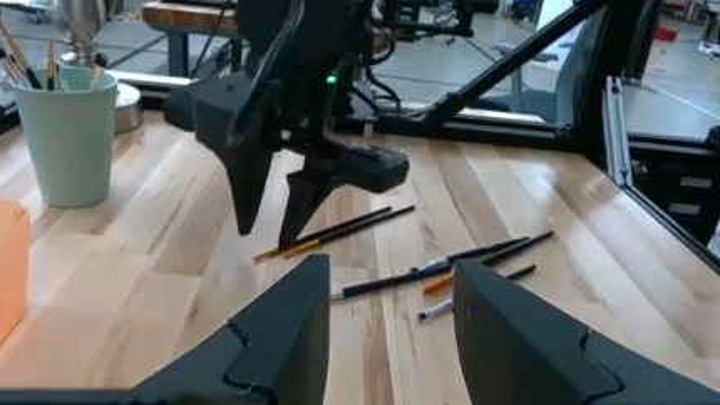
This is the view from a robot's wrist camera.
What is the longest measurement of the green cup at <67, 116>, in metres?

About 0.124 m.

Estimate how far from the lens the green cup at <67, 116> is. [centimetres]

About 43.4 cm.

